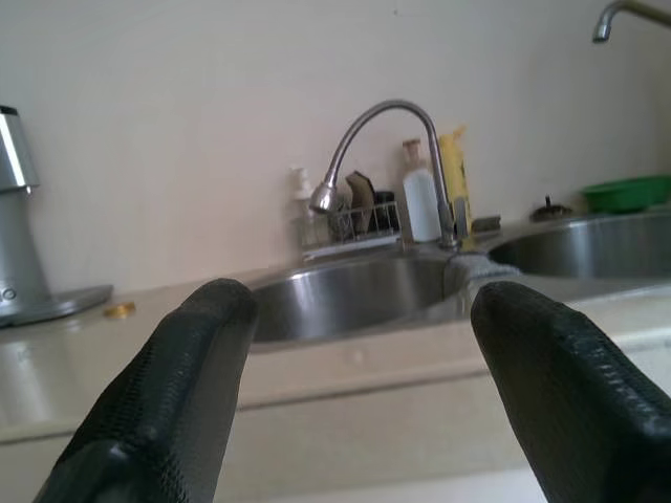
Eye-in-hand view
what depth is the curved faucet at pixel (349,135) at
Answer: ~621 mm
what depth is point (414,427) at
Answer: ~286 mm
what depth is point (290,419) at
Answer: ~290 mm
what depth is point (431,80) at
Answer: ~802 mm
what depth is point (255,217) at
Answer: ~849 mm
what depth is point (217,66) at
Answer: ~825 mm
